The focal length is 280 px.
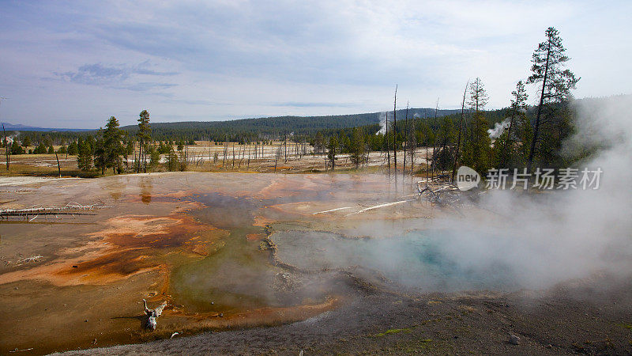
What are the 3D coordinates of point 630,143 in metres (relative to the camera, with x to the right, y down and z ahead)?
(14.19, -1.55, 12.77)

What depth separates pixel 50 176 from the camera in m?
36.9

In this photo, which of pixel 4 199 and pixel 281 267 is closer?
pixel 281 267

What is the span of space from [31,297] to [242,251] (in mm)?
6328

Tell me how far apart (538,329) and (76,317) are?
10915 mm

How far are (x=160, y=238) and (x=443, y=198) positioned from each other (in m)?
17.2

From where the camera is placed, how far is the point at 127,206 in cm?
1945

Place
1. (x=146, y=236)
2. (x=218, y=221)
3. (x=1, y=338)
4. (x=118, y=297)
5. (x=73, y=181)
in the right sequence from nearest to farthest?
(x=1, y=338) < (x=118, y=297) < (x=146, y=236) < (x=218, y=221) < (x=73, y=181)

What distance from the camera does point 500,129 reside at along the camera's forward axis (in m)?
49.4

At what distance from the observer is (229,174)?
39.1 meters

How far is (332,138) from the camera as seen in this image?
47.2 metres

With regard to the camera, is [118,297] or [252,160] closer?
[118,297]

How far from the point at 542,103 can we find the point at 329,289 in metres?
17.6

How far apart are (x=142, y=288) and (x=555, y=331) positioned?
35.3 ft

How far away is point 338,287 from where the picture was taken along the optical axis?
852 centimetres

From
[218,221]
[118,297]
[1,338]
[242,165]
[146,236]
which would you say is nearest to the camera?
[1,338]

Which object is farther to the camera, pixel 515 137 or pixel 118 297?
pixel 515 137

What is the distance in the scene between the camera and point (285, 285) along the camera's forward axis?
8773 mm

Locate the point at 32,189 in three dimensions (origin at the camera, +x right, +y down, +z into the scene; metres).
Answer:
(-24.35, 0.98, 24.28)

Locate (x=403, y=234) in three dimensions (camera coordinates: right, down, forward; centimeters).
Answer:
(413, 267, 1335)

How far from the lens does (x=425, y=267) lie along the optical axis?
9.75 m

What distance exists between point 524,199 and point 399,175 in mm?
19744

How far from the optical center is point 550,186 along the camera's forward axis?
760 inches
